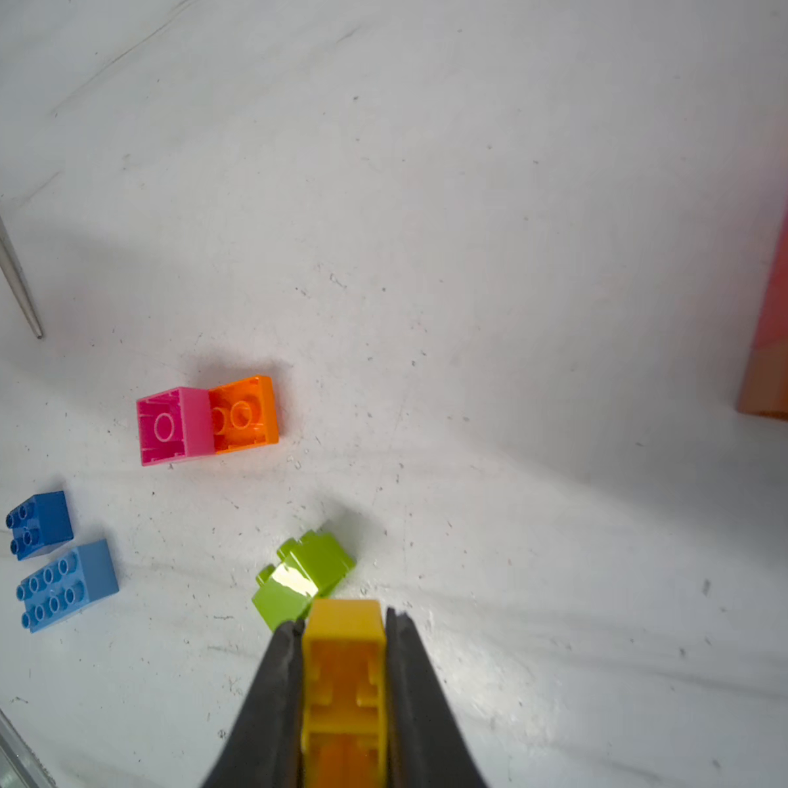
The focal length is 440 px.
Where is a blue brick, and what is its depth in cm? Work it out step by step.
Position in the image: (55, 592)
Edge pixels: (53, 561), (78, 610)
Size in the image = √((78 - 53)² + (610 - 561)²) = 55 px
Real size ≈ 3.1 cm
Distance = focal length × real size / size in the image = 440 × 3.1 / 55 = 24.8 cm
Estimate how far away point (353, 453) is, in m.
0.204
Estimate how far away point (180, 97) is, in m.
0.269
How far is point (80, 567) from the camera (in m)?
0.258
